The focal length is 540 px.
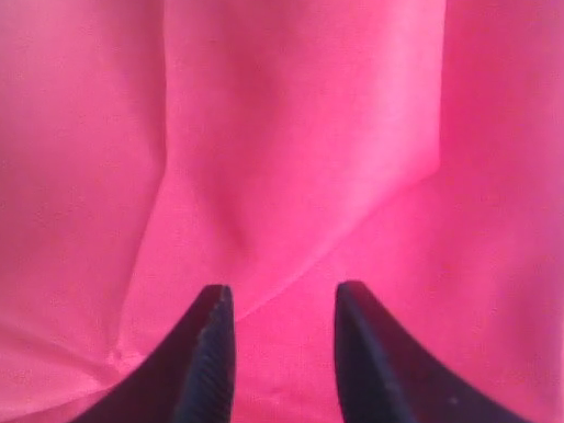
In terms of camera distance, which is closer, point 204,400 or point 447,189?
point 204,400

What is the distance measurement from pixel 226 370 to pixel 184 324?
0.016 meters

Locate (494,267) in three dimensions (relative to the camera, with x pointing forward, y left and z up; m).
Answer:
(0.201, -0.077, -0.020)

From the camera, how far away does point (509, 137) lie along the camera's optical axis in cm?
19.5

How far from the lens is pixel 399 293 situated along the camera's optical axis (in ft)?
0.690

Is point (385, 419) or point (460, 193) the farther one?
point (460, 193)

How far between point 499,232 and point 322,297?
2.78 inches

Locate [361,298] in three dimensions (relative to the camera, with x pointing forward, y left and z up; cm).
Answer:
(10.8, -1.6, -1.7)

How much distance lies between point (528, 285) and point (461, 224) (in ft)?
0.101

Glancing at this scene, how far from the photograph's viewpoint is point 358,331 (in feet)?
0.313

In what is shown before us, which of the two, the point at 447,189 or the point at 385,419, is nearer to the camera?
the point at 385,419

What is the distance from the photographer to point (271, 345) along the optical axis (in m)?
0.223

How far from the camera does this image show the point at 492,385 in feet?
0.662

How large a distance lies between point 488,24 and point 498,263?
0.086 m

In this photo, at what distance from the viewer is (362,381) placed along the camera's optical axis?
0.094m

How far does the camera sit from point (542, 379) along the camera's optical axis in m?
0.199

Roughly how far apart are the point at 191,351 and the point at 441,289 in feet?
0.459

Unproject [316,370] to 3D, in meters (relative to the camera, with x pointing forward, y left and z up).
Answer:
(0.220, -0.014, -0.063)

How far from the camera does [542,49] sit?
0.185 m

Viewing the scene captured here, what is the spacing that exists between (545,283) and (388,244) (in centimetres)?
5.5

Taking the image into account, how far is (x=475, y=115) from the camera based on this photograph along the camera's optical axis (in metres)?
0.199
